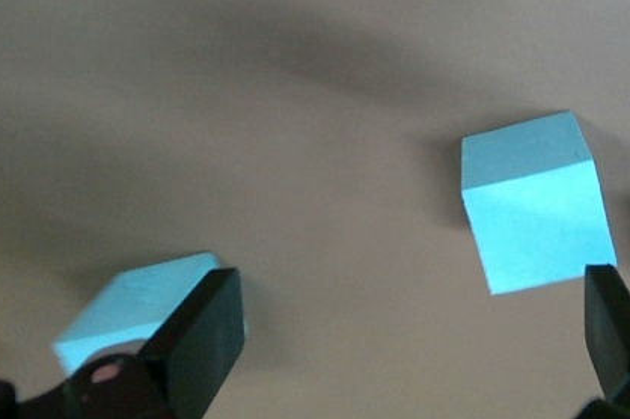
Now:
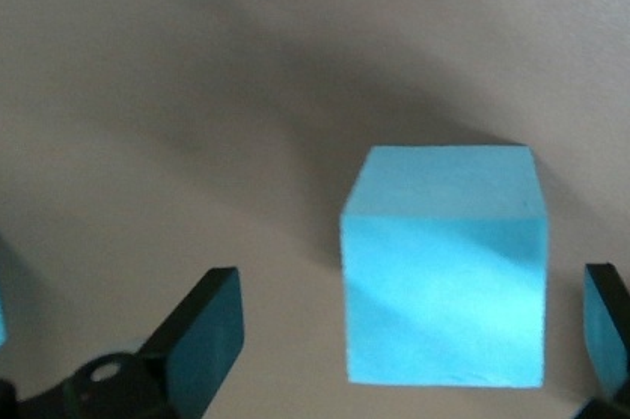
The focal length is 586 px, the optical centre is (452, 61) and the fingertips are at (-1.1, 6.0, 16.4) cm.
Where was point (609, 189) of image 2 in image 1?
out of view
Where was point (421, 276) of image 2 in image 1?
[522, 217]
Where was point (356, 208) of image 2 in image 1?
[467, 184]
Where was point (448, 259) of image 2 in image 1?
[536, 202]
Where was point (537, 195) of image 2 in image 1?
[583, 145]
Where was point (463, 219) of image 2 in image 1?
[538, 174]
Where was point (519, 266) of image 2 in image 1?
[582, 196]
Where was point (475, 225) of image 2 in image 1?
[547, 176]
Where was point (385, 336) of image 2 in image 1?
[509, 259]
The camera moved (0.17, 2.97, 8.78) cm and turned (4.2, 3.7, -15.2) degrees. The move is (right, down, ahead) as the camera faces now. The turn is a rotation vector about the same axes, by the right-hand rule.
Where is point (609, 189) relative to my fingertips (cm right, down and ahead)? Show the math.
Match in image 1: out of view, so can't triangulate
Depth ~ 22.6 cm
Right of the camera = (x - centre x) * depth / focal length = (609 - 452) * 22.6 / 586 = 6.1 cm
Down from the camera = (y - centre y) * depth / focal length = (189 - 61) * 22.6 / 586 = 4.9 cm
Offset = (right, down, depth) - fingertips = (6.1, 4.9, 22.6) - (-1.1, 6.0, 16.4) = (7.2, -1.1, 6.2) cm
Between the fingers? no
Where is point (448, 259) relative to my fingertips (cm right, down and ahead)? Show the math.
Match in image 1: (536, 202)
Lens distortion: small
Without the rotation = (536, 202) rotated by (-4.2, -3.7, 15.2) degrees = (453, 260)
Shift in x = 453 - 448 = 5 px, too small to triangulate
Depth ~ 17.1 cm
Right of the camera = (x - centre x) * depth / focal length = (448 - 452) * 17.1 / 586 = -0.1 cm
Down from the camera = (y - centre y) * depth / focal length = (259 - 61) * 17.1 / 586 = 5.8 cm
Offset = (right, down, depth) - fingertips = (-0.1, 5.8, 17.1) - (-1.1, 6.0, 16.4) = (1.0, -0.2, 0.7) cm
Between the fingers? maybe
